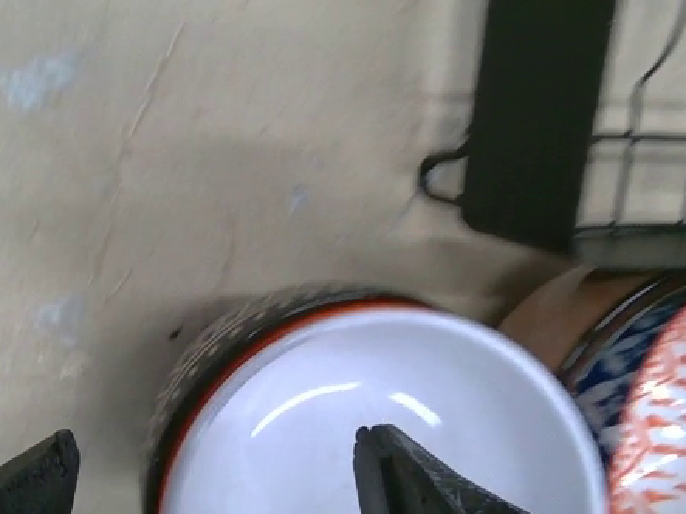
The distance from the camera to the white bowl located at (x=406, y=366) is 0.177 meters.
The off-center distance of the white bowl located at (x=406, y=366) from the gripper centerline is 0.046 meters to the right.
